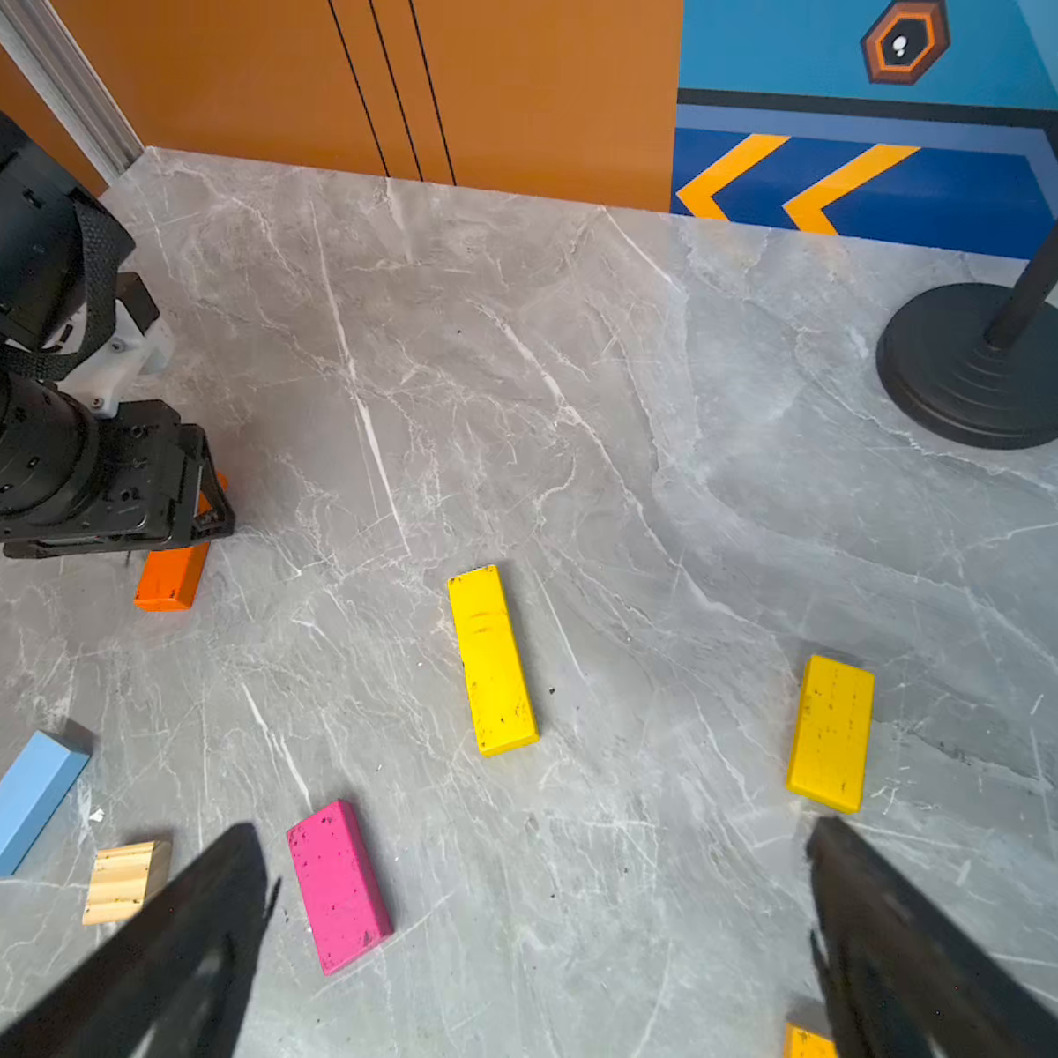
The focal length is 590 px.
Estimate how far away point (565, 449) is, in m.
0.383
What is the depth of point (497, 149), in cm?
51.0
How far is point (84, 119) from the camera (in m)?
0.621
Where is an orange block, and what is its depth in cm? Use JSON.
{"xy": [171, 575], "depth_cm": 36.0}
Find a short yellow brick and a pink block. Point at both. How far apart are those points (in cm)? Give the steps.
Short yellow brick: at (835, 711), depth ≈ 27.6 cm
Pink block: at (336, 875), depth ≈ 27.1 cm
Offset in the image plane ≈ 24.1 cm
Depth offset = 27.6 - 27.1 = 0.5 cm
Straight-line distance = √(offset in the image plane² + depth offset²) = √(24.1² + 0.5²) = 24.1 cm
